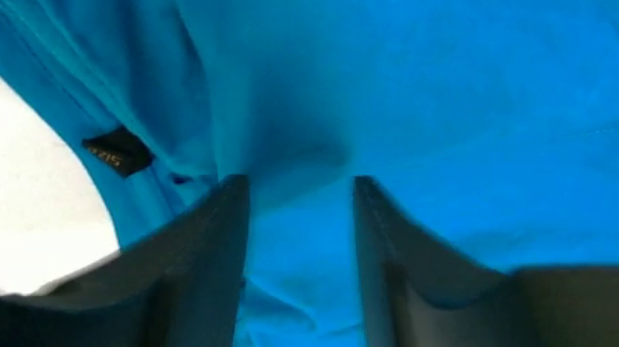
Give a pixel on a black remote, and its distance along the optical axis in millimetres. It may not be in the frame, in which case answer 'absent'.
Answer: absent
Give a pixel on a black neck label, and its distance along the optical axis in millimetres. It may not be in the frame, in which case answer 'absent'.
Answer: (113, 153), 168 mm
